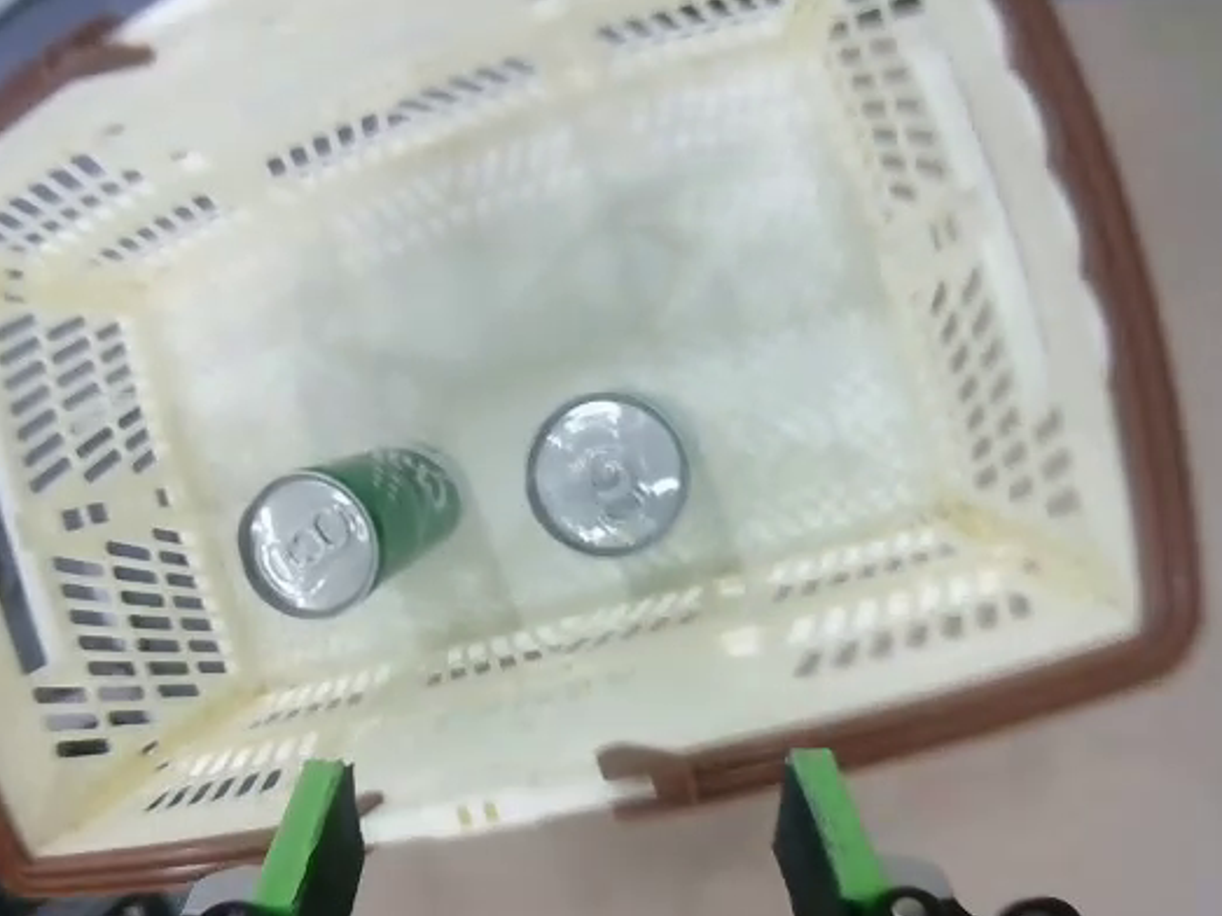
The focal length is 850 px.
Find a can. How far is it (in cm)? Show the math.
Pixel: (332, 529)
Edges: (310, 468), (384, 579)
Size in the image = sqrt((384 - 310)^2 + (579 - 468)^2) = 133 px
Real size ≈ 4.4 cm
Depth = focal length * real size / size in the image = 850 * 4.4 / 133 = 28.1 cm
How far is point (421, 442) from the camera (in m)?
0.398
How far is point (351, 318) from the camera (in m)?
0.392
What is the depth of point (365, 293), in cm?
38.9
